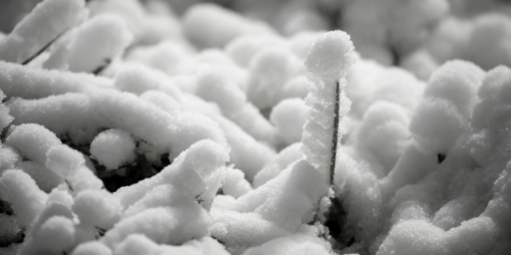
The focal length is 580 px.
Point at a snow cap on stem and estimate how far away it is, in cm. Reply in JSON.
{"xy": [326, 97], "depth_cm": 21.9}
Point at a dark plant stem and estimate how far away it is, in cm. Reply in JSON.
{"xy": [335, 134], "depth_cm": 22.5}
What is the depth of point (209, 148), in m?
0.202
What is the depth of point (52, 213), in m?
0.197
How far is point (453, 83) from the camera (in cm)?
26.2
